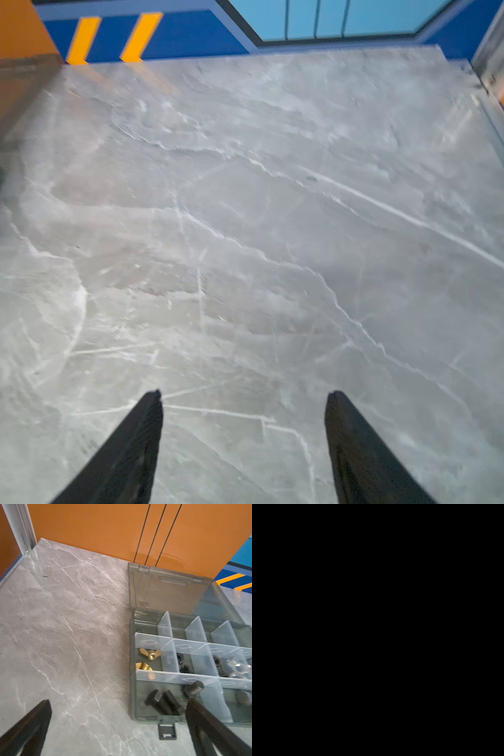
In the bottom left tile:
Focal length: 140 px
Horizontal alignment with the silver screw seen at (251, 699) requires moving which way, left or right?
right
